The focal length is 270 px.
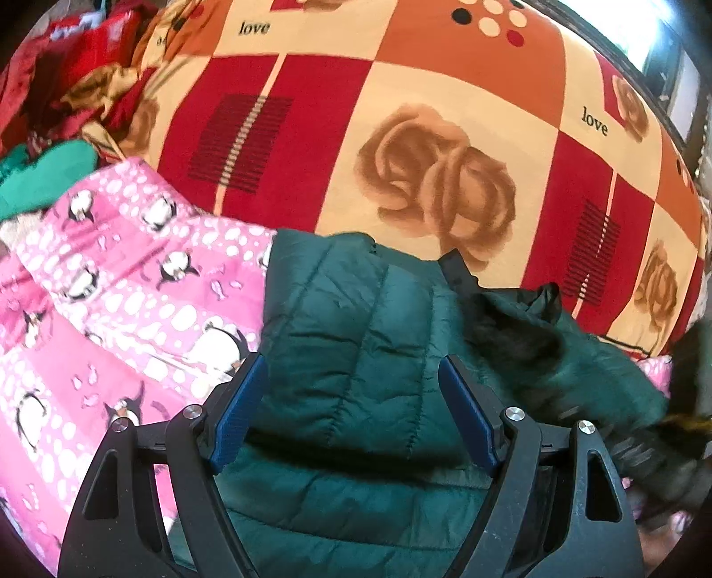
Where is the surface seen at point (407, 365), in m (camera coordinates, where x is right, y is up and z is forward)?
(0.036, -0.048, 0.174)

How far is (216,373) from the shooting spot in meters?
0.173

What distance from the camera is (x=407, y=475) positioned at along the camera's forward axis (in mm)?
140

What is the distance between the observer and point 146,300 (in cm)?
19.4

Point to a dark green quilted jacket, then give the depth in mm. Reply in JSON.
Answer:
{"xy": [356, 320], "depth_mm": 185}

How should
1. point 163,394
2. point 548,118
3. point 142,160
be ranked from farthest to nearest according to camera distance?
point 142,160 → point 548,118 → point 163,394

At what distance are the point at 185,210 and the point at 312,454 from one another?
31.6 centimetres

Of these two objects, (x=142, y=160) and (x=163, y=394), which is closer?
(x=163, y=394)

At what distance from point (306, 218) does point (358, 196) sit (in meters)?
0.065

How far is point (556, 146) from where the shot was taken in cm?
25.2

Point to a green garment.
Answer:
[45,178]

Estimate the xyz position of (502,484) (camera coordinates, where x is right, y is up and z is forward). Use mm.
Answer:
(36, -46, 46)

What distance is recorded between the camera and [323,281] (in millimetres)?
195

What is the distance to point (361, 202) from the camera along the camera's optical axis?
0.301 metres

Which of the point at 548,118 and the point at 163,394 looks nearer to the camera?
the point at 163,394

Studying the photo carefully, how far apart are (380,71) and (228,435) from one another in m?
0.379

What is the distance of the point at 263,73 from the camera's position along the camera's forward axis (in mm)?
282

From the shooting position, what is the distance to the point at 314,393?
145 mm

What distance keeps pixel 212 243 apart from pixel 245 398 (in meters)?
0.225

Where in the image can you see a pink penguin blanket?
(111,289)
